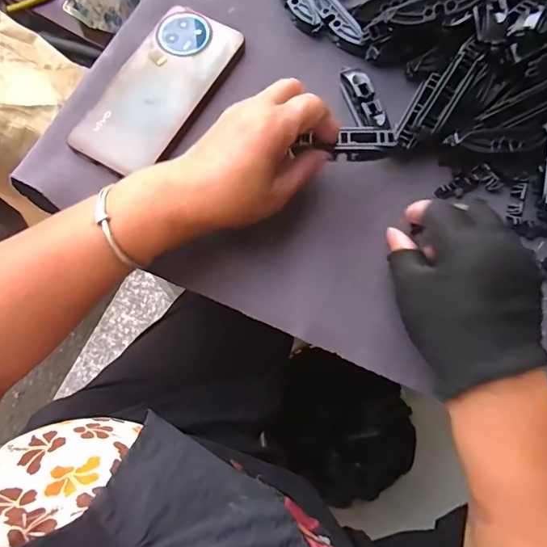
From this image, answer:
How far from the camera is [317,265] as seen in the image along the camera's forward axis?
0.34 metres

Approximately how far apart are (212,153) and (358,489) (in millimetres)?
626

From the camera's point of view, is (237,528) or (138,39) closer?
(237,528)

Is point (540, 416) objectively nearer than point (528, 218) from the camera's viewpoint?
Yes

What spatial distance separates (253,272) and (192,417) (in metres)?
0.18

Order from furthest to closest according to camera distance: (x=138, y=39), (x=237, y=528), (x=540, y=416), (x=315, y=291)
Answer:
(x=138, y=39), (x=315, y=291), (x=540, y=416), (x=237, y=528)

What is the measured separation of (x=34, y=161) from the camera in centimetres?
35.0

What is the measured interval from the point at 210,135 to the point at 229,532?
0.775 feet

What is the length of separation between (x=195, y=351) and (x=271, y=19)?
0.32m

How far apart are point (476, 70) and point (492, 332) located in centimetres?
21.3

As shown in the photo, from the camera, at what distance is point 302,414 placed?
0.79 meters

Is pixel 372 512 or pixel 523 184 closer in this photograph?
pixel 523 184

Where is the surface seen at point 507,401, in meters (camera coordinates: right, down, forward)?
(0.128, 0.071, 0.267)

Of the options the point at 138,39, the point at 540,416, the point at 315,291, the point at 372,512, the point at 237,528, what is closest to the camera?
the point at 237,528

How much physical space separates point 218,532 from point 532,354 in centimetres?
19.9

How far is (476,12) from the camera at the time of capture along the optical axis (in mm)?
370

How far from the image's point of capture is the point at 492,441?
0.874 ft

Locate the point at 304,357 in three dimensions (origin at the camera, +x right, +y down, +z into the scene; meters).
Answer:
(0.051, 0.150, 0.829)

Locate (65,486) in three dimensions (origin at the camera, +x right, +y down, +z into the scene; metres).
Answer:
(-0.103, 0.104, 0.216)

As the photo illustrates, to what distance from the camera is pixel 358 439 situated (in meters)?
0.76

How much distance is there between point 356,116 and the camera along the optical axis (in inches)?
14.63

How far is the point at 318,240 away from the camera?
34.4 cm

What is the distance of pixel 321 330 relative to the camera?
330 mm
